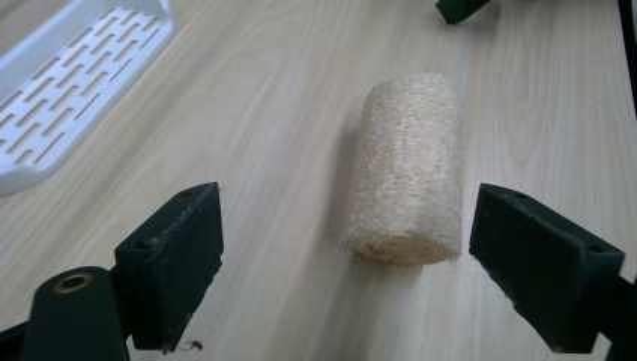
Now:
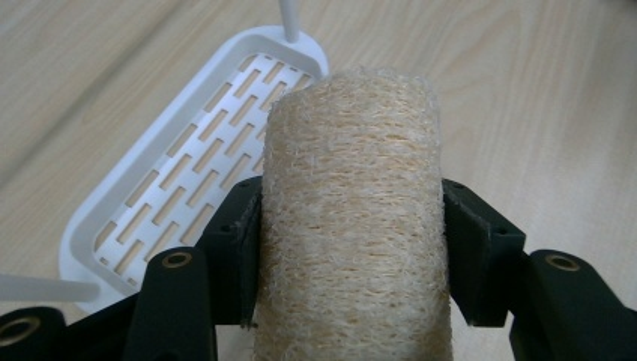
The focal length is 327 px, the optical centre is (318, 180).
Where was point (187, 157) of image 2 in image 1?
[50, 80]
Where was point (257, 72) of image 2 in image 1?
[115, 19]
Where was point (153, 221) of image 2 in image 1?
[16, 126]
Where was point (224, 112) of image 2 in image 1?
[85, 47]
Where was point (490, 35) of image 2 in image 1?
out of view
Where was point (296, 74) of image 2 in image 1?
[149, 18]
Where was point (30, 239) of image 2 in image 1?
out of view
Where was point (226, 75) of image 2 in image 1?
[88, 22]
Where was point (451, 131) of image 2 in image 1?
[272, 43]
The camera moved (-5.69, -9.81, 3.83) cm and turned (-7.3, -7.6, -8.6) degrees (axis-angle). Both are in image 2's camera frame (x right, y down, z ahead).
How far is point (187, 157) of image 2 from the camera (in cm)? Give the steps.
Same point in image 1: (50, 80)
Lens distortion: small
Corrected for the turn = (50, 80) rotated by (7.3, 7.6, 8.6) degrees = (124, 9)
Parallax in y = 9 − 157 = -148 px
Pixels from centre = 9 − 180 = -171 px
Depth = (focal length × move down − pixels from centre × move ahead) ÷ parallax = (327 × (-9.81) − (-171) × 3.83) ÷ (-148) = (-3207.87 − (-654.93)) ÷ (-148) = -2552.94 ÷ (-148) = 17.2 cm
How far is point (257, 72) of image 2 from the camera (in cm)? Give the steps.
Same point in image 1: (115, 19)
Lens distortion: small
Corrected for the turn = (115, 19) rotated by (7.3, 7.6, 8.6) degrees = (187, -50)
Parallax in y = -50 − 72 = -122 px
Pixels from centre = -50 − 180 = -230 px
Depth = (focal length × move down − pixels from centre × move ahead) ÷ parallax = (327 × (-9.81) − (-230) × 3.83) ÷ (-122) = (-3207.87 − (-880.9)) ÷ (-122) = -2326.97 ÷ (-122) = 19.1 cm
